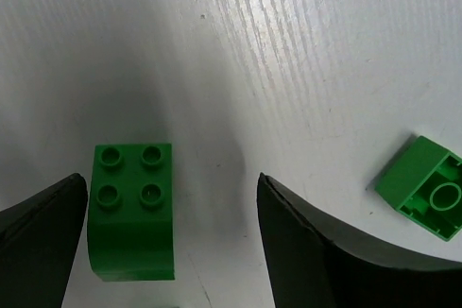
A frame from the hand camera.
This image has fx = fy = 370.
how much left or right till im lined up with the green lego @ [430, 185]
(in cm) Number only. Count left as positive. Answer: -10.8
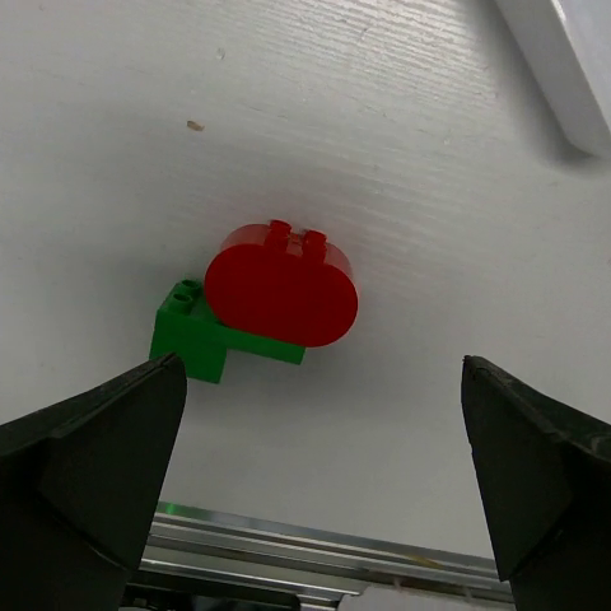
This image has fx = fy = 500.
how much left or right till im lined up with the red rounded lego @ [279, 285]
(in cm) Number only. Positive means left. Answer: 1.9
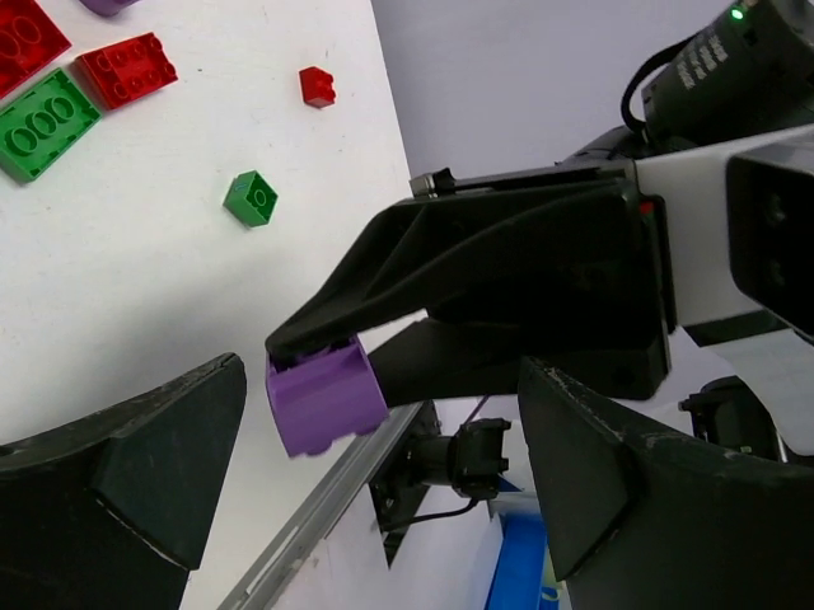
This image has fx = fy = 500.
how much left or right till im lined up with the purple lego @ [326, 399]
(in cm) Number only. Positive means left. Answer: 1.5
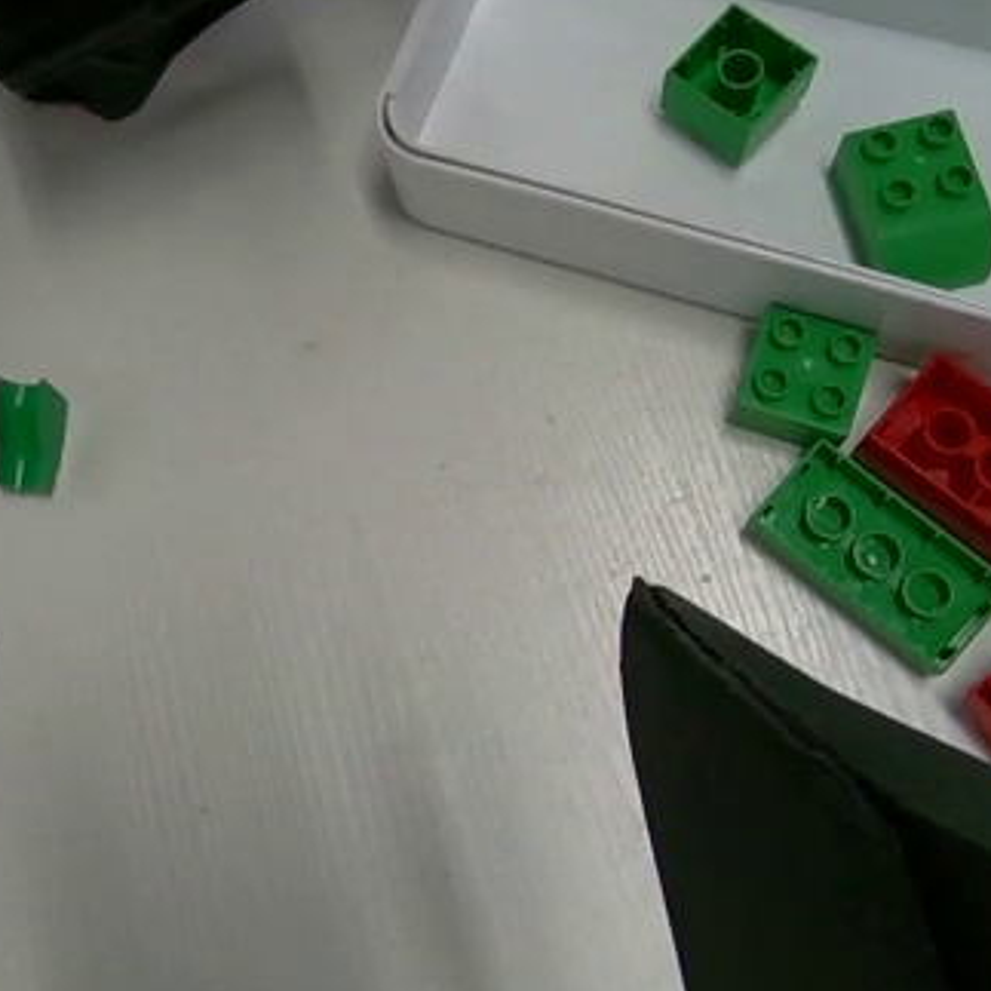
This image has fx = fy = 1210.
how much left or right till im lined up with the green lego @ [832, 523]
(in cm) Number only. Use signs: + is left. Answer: -14.1
